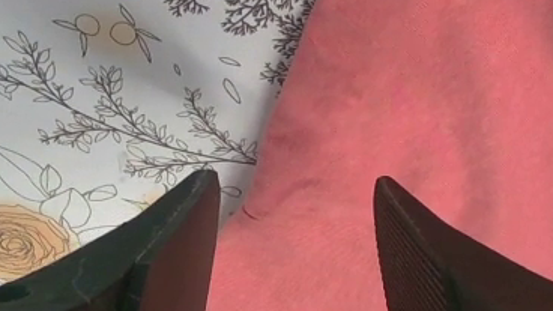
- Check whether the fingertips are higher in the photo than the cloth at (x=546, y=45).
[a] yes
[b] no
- b
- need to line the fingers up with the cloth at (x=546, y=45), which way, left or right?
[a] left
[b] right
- b
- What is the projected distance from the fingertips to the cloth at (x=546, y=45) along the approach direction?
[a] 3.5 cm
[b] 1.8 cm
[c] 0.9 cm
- a
